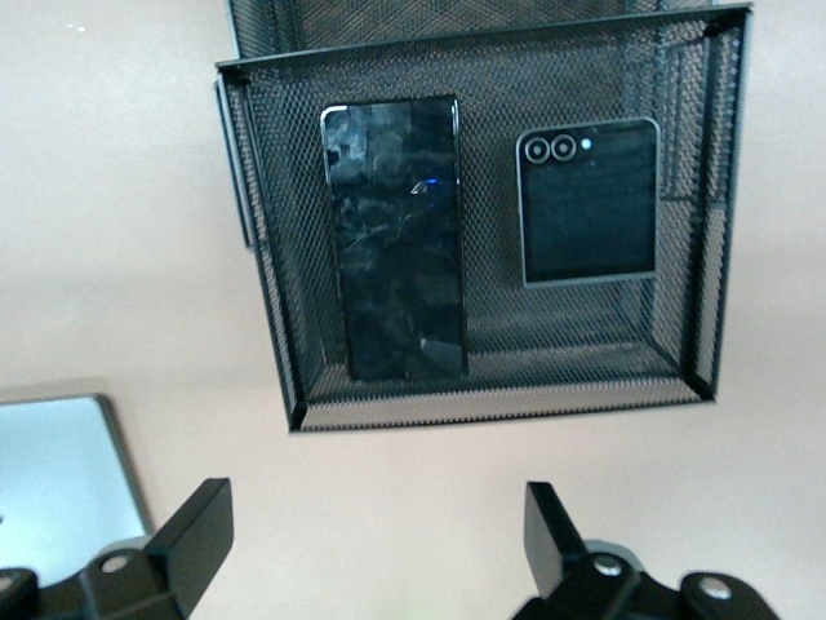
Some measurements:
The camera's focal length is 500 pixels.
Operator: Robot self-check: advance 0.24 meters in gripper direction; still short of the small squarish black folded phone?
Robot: no
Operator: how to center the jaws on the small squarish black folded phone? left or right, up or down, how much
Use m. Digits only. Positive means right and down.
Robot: [0.102, -0.105]
